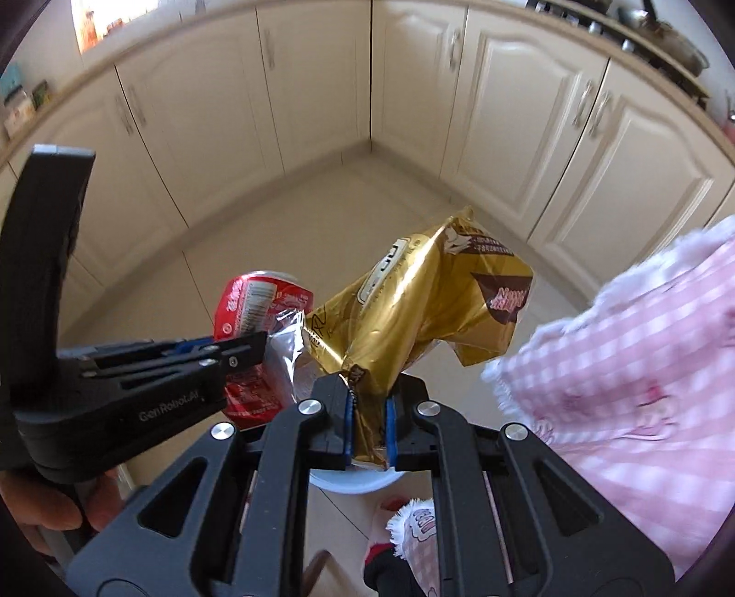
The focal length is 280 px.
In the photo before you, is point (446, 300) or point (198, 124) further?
point (198, 124)

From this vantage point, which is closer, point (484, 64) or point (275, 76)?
point (484, 64)

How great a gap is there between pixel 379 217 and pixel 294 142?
0.440 metres

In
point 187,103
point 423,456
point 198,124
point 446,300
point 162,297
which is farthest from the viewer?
point 162,297

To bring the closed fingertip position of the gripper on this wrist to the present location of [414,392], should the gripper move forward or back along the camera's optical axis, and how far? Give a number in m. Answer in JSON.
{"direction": "back", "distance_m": 0.040}

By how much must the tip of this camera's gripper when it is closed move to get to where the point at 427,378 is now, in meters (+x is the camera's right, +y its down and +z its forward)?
(0.153, 0.211, 0.572)

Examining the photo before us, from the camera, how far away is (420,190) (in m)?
1.109

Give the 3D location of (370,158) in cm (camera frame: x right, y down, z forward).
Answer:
(1.0, -58.0, 123.6)

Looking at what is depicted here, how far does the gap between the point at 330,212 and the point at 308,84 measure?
1.628ft

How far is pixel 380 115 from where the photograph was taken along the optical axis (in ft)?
3.423

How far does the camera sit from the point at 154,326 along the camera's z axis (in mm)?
751

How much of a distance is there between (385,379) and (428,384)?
0.665 m

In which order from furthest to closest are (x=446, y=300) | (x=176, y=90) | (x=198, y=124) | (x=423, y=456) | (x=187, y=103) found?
(x=198, y=124), (x=187, y=103), (x=176, y=90), (x=446, y=300), (x=423, y=456)

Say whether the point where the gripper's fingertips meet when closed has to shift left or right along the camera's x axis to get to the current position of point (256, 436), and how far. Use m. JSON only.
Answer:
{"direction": "left", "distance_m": 0.034}

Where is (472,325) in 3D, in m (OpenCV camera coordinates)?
(0.038, 0.015, 0.098)

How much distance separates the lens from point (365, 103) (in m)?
1.017

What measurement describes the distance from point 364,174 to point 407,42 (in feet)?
1.970

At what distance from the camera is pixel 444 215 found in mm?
1028

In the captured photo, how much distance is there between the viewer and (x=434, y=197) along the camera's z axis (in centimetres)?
108.5

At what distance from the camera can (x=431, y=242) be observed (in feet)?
0.324

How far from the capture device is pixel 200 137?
0.691 meters

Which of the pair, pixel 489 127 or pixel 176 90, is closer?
pixel 176 90

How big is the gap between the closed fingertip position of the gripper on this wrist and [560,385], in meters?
0.177

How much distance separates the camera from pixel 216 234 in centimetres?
97.0

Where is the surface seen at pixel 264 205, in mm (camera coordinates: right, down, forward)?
(-417, -308, 1052)

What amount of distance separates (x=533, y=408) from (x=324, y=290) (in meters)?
0.691

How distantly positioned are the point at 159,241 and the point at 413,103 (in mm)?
1055
